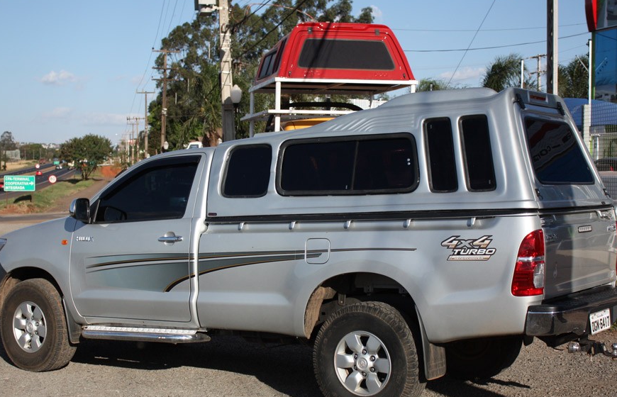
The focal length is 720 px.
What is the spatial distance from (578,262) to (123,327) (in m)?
3.95

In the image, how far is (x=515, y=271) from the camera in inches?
188

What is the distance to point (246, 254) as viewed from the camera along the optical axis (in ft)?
19.2

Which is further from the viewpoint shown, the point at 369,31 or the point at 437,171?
the point at 369,31

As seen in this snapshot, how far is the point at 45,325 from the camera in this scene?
270 inches

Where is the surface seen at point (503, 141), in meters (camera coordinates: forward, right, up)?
(5.04, 1.35, 0.39)

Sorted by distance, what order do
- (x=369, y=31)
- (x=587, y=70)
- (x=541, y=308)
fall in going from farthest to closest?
(x=587, y=70) → (x=369, y=31) → (x=541, y=308)

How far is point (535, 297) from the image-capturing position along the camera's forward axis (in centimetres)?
481

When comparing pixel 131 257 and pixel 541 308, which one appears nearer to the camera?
pixel 541 308

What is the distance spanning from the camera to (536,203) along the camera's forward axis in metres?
4.85

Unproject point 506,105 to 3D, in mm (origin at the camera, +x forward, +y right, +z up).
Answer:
(5143, 1399, 653)

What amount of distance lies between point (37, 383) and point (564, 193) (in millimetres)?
4803

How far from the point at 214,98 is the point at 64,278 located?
21972 mm

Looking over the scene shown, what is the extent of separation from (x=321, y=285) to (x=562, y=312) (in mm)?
1801

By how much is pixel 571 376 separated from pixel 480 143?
276cm

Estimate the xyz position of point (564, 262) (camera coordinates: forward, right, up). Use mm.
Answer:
(5085, 1791, -449)

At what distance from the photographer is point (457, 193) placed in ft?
16.7

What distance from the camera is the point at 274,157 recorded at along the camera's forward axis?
19.7 ft

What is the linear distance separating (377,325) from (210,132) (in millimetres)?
22968

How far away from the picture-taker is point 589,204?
5.55 m

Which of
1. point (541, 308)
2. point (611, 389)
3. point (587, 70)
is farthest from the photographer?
point (587, 70)

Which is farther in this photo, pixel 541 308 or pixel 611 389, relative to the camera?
pixel 611 389

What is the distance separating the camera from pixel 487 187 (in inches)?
198
